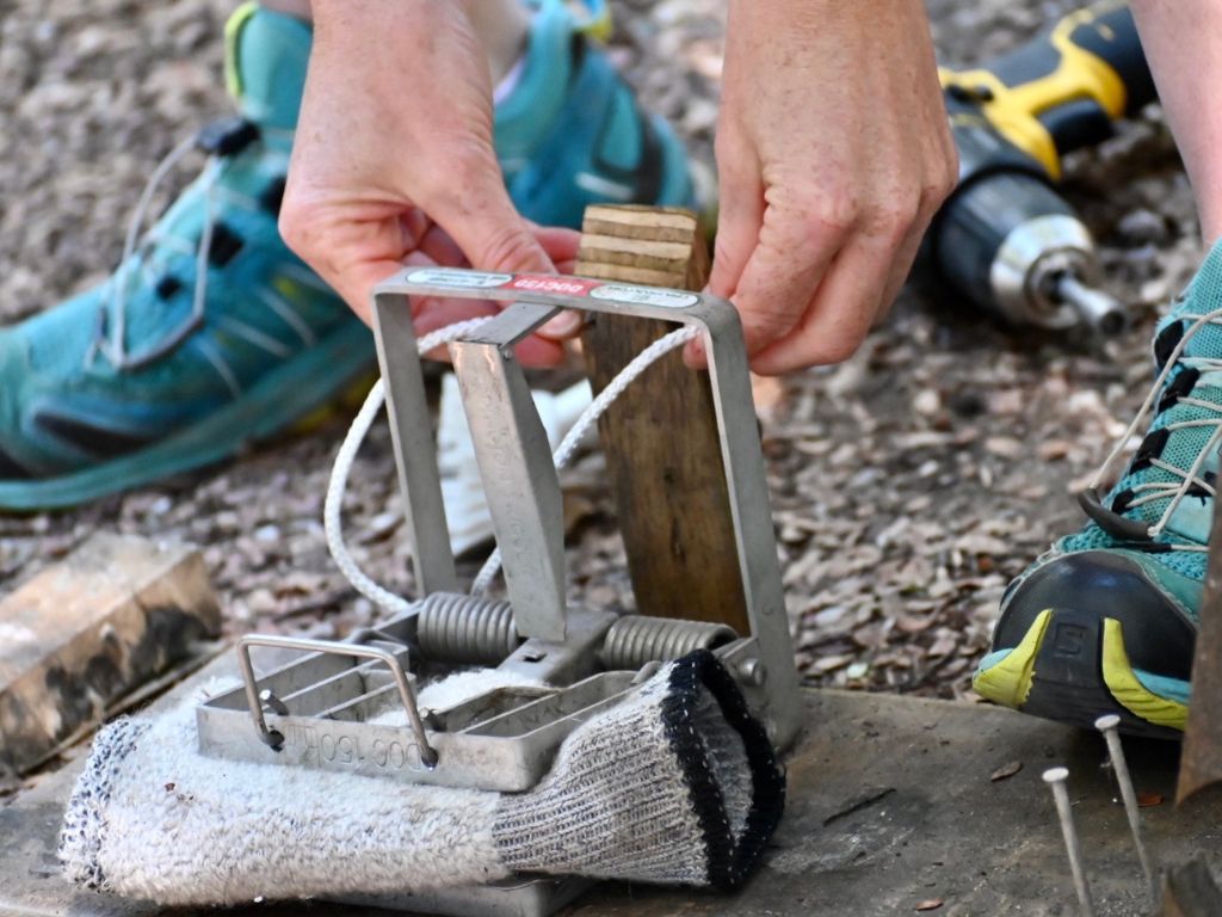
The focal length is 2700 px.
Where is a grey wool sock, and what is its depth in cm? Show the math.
Position in the image: (431, 836)
Edges: (60, 842), (783, 782)
Apparent size = sqrt((783 - 60)**2 + (842 - 782)**2) = 725 px
Real size ~ 23.8 cm
Depth = focal length * real size / apparent size = 2700 * 23.8 / 725 = 88.6 cm
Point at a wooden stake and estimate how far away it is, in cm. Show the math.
Position in the image: (661, 425)
Edges: (628, 209), (698, 620)
Apparent size = sqrt((698 - 628)**2 + (620 - 209)**2) = 417 px
Real size ~ 15.9 cm
Depth = focal length * real size / apparent size = 2700 * 15.9 / 417 = 102.9 cm
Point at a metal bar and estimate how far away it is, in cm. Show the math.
Position in the image: (727, 422)
Edges: (555, 275), (797, 726)
Apparent size = sqrt((797 - 555)**2 + (726 - 275)**2) = 512 px
Real size ~ 18.2 cm
Depth = focal length * real size / apparent size = 2700 * 18.2 / 512 = 96.0 cm
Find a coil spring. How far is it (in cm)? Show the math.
Position in the image: (659, 640)
Edges: (603, 647), (733, 631)
Apparent size = sqrt((733 - 603)**2 + (647 - 631)**2) = 131 px
Real size ~ 4.7 cm
Depth = focal length * real size / apparent size = 2700 * 4.7 / 131 = 96.9 cm
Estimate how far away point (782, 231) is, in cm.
94.0
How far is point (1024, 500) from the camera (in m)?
1.253
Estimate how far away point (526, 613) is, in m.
0.970
